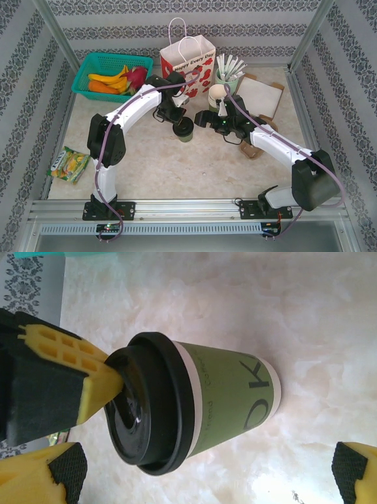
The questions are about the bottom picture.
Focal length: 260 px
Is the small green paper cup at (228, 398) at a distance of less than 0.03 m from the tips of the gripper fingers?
no

